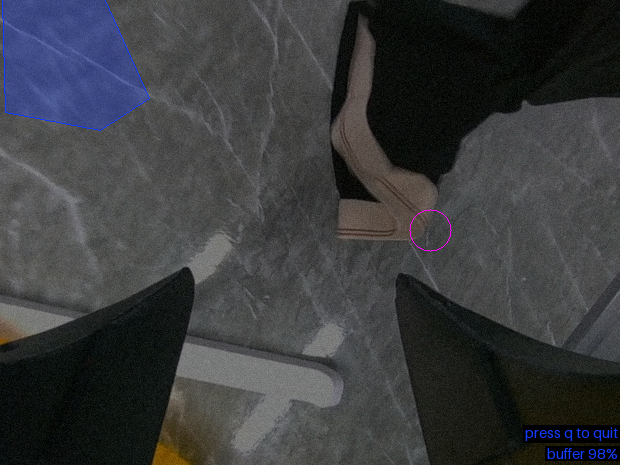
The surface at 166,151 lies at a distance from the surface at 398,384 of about 300 mm.
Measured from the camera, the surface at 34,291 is 327 mm away.
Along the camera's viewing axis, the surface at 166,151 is 335 mm out.
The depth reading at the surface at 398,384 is 354 mm.
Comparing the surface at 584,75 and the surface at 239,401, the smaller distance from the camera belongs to the surface at 584,75.
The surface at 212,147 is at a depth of 338 mm.
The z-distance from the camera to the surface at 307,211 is 345 mm.
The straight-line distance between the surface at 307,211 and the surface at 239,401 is 183 mm.
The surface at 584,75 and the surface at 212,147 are 269 mm apart.
